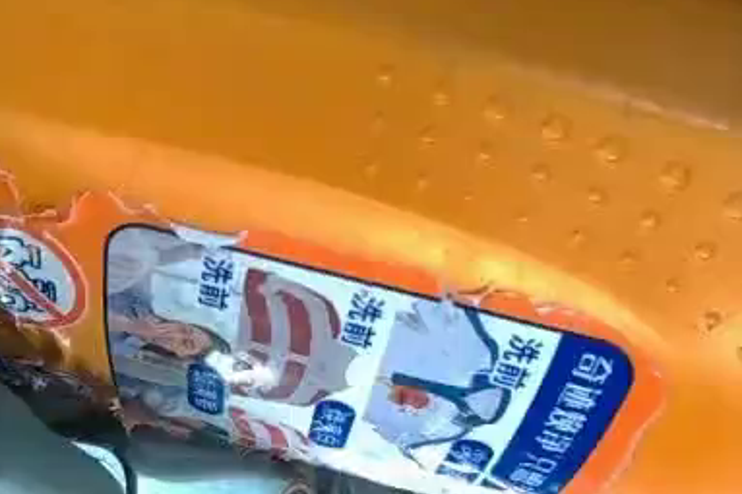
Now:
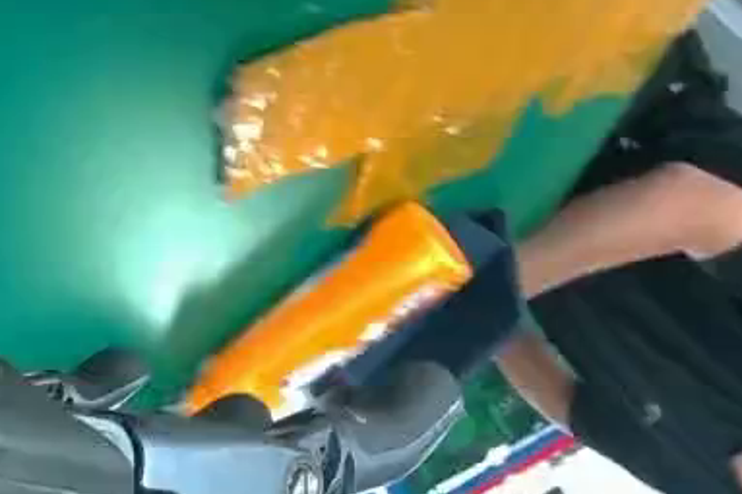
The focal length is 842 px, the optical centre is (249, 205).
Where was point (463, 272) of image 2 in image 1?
hidden
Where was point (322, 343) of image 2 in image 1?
hidden
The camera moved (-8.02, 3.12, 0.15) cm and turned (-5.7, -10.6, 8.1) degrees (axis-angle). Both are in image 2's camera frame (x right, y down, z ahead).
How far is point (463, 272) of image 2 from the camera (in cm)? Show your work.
Same point in image 1: hidden, so can't triangulate
Depth ≈ 64.7 cm
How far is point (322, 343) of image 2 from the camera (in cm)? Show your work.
Same point in image 1: hidden, so can't triangulate
Depth ≈ 66.5 cm
